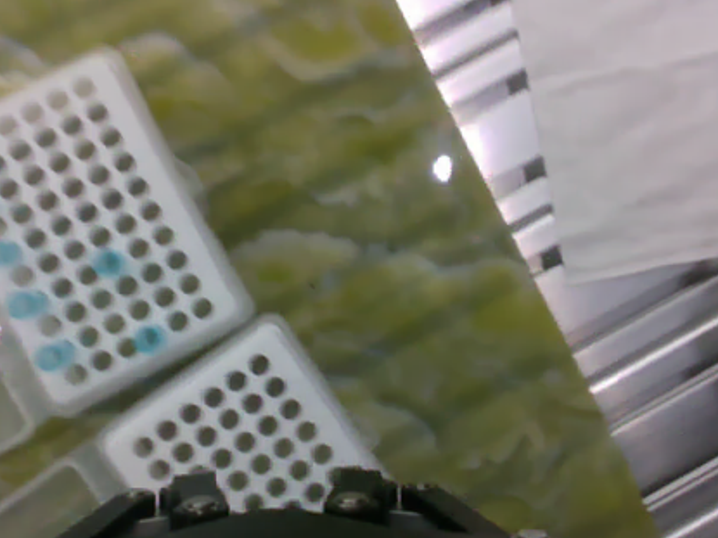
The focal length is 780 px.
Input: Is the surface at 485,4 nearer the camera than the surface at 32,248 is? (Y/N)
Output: N.
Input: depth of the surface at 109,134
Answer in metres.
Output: 0.291
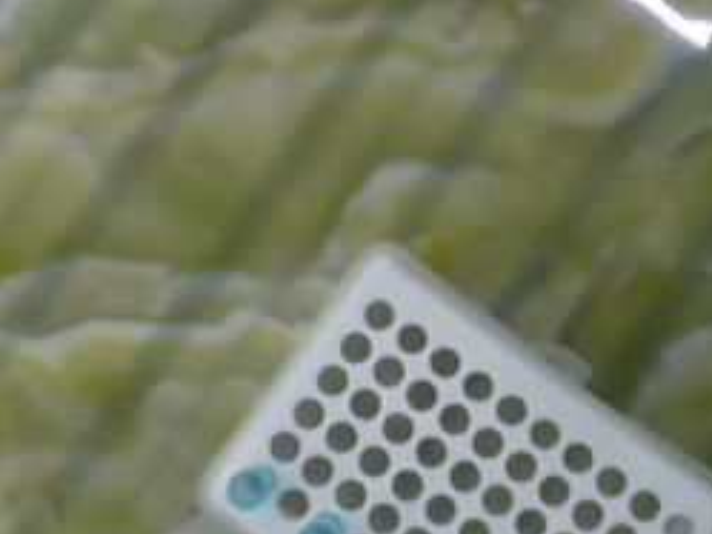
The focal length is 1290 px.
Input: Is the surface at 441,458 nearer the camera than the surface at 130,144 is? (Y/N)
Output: Y.
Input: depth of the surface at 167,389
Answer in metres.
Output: 0.373
